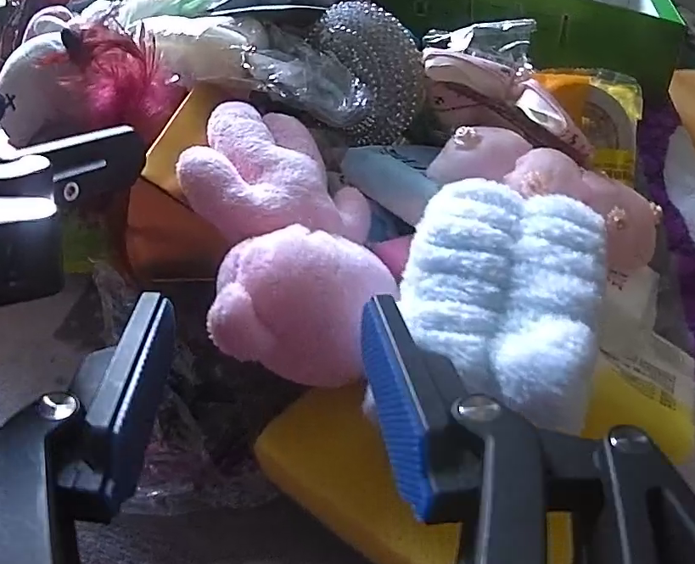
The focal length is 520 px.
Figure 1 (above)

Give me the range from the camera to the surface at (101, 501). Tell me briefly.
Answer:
2.7 in.
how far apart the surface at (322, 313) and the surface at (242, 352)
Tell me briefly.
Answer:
Around 0.9 in, point to point.
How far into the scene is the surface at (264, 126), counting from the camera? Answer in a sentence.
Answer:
It's roughly 7.4 in from the lens.
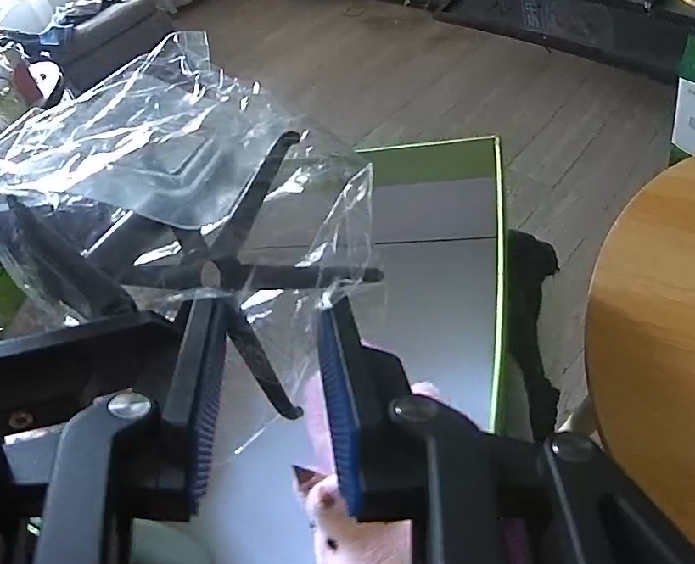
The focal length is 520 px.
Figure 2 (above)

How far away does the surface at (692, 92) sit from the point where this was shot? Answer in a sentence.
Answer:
It's roughly 28.7 in from the lens.
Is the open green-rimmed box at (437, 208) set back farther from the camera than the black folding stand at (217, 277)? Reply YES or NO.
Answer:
YES.
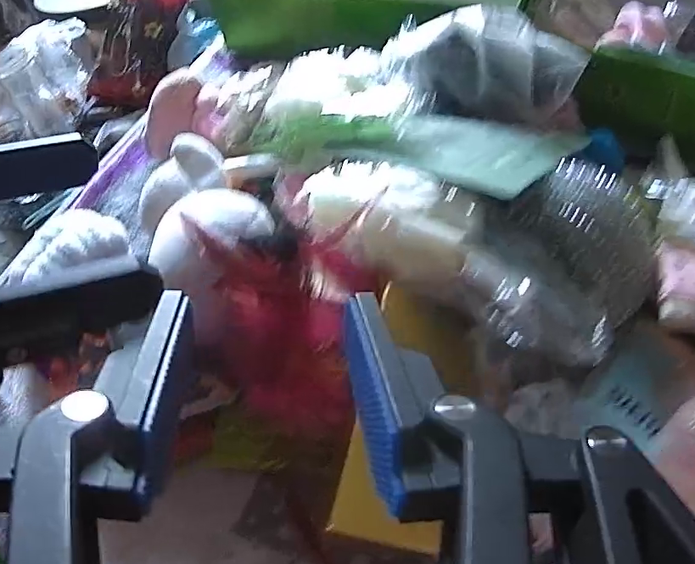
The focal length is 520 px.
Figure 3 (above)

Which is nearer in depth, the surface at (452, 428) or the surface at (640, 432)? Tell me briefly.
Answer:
Closer: the surface at (452, 428)
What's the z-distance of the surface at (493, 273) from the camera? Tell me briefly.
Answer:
Roughly 7.5 in.
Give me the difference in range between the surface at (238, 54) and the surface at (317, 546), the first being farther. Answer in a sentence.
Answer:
My estimate is 8.8 in.
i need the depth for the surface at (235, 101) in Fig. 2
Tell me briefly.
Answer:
Maybe 5.3 in.
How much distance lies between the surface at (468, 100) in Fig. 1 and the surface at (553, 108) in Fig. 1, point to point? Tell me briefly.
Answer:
About 1.5 in.
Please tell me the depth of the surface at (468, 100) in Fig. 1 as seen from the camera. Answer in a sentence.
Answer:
Its depth is about 8.3 in.
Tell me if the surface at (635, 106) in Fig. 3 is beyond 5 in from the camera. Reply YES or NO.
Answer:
YES.
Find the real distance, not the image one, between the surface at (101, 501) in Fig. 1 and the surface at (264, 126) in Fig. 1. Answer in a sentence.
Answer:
It's about 6.0 in.
